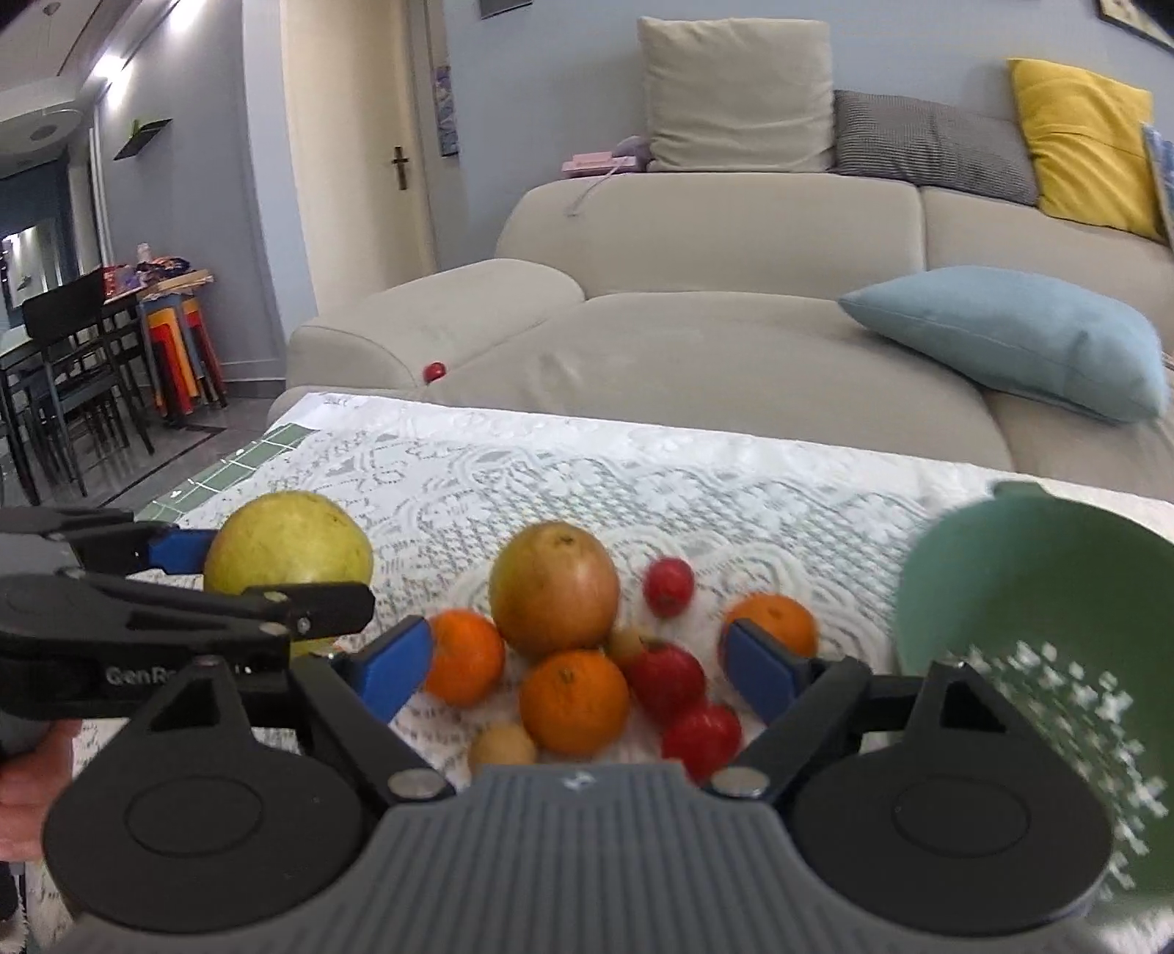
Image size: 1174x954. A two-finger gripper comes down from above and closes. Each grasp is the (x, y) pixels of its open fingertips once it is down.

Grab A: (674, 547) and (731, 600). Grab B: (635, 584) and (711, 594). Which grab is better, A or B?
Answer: B

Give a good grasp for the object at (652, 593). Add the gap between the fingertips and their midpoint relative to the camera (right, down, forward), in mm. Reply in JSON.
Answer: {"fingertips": [[629, 583], [708, 624]], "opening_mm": 53, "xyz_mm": [45, 56, 280]}

